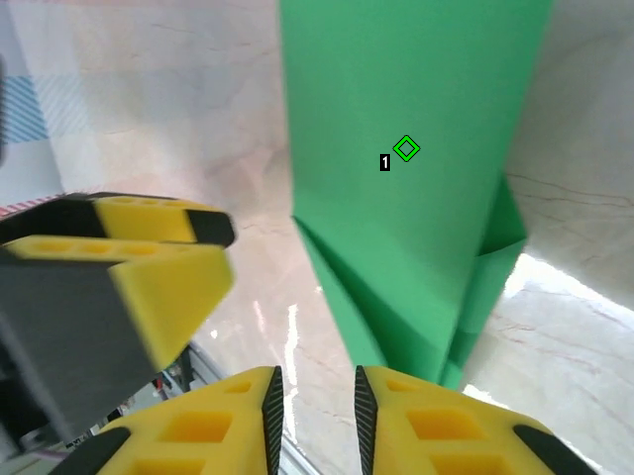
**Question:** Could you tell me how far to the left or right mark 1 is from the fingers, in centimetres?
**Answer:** 2.8 cm to the right.

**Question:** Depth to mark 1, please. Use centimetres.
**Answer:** 12.4 cm.

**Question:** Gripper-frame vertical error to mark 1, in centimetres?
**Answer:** 4.3 cm up.

